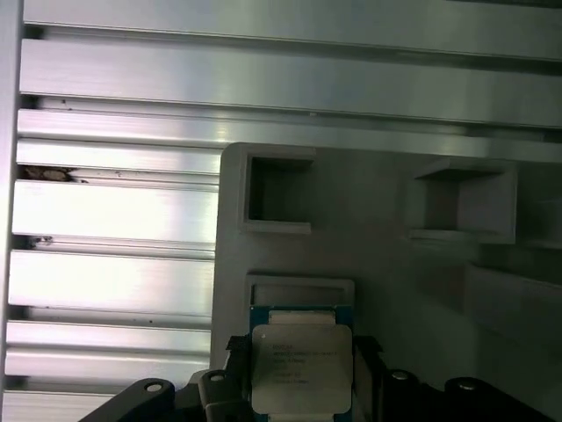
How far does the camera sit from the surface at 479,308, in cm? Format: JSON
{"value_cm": 18.5}
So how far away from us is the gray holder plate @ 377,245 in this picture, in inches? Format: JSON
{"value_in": 7.6}
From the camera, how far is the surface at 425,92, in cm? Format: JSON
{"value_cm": 20.0}
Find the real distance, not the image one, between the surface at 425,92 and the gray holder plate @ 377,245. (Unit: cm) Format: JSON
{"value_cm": 9.3}
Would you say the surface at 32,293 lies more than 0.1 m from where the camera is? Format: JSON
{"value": true}
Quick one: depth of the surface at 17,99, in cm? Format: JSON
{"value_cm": 19.5}
